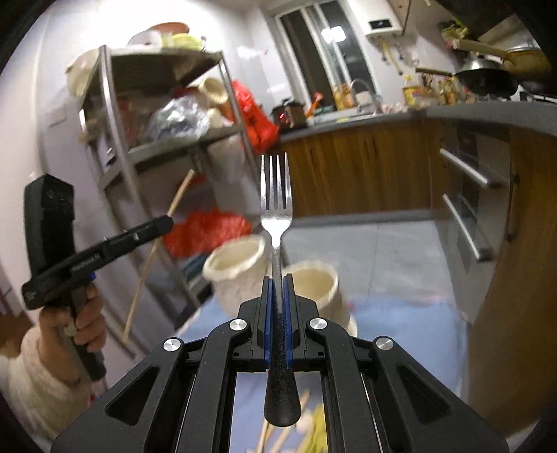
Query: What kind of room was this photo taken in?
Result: A kitchen
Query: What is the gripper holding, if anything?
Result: A fork with a dark handle
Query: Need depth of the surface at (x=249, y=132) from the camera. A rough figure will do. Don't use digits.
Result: One hundred thirty-one centimetres
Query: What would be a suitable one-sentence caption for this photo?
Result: A gripper holds a fork upright near two pale containers in a kitchen, with a shelf rack on the left.
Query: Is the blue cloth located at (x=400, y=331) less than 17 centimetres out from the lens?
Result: No
